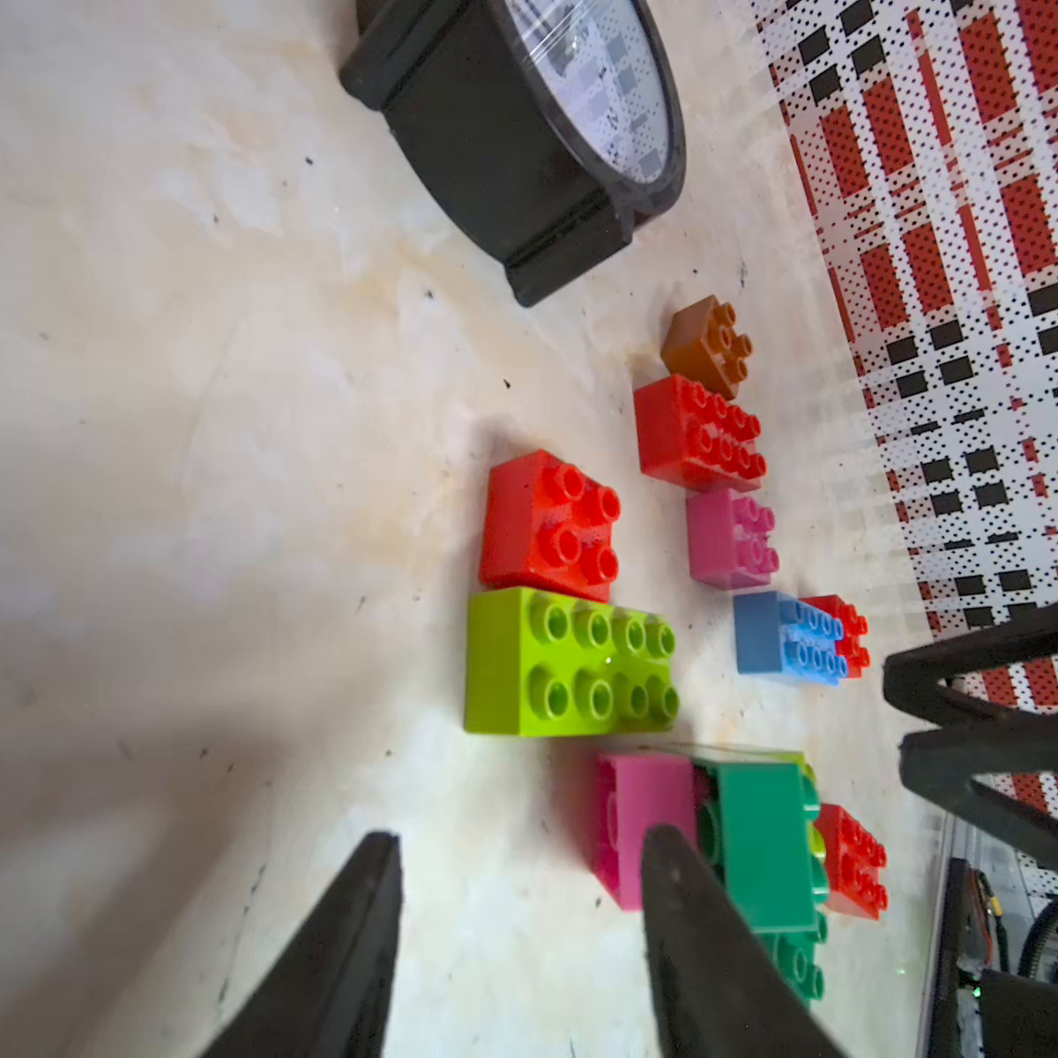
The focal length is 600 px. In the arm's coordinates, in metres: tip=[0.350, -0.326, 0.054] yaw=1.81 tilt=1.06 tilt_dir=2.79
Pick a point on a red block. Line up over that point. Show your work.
Red block: at (553, 512)
Going straight down, the gripper lands at: (375, 835)
Offset right in the image: about 0.034 m
Offset up in the image: about 0.070 m
Image right, in the arm's axes = (cos(yaw), sin(yaw)) = (cos(1.81), sin(1.81)) = (-0.237, 0.972)
Image up, in the arm's axes = (-sin(yaw), cos(yaw)) = (-0.972, -0.237)
Move = offset right * image right + offset up * image up = 0.034 * (-0.237, 0.972) + 0.070 * (-0.972, -0.237) = (-0.076, 0.016) m
Goal = tip + move = (0.350, -0.326) + (-0.076, 0.016) = (0.274, -0.310) m
Distance to move = sqrt((-0.076)^2 + 0.016^2) = 0.078 m
Lined up already (within 0.02 m)? 0.078 >= 0.02, so no
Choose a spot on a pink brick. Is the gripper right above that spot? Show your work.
Pink brick: at (730, 523)
Going straight down, the gripper lands at: (375, 835)
Offset right in the image: about 0.136 m
Offset up in the image: about 0.092 m
Image right, in the arm's axes = (cos(yaw), sin(yaw)) = (cos(1.81), sin(1.81)) = (-0.237, 0.972)
Image up, in the arm's axes = (-sin(yaw), cos(yaw)) = (-0.972, -0.237)
Move = offset right * image right + offset up * image up = 0.136 * (-0.237, 0.972) + 0.092 * (-0.972, -0.237) = (-0.122, 0.110) m
Goal = tip + move = (0.350, -0.326) + (-0.122, 0.110) = (0.228, -0.216) m
Distance to move = sqrt((-0.122)^2 + 0.110^2) = 0.164 m
Lined up (within 0.02 m)? 0.164 >= 0.02, so no
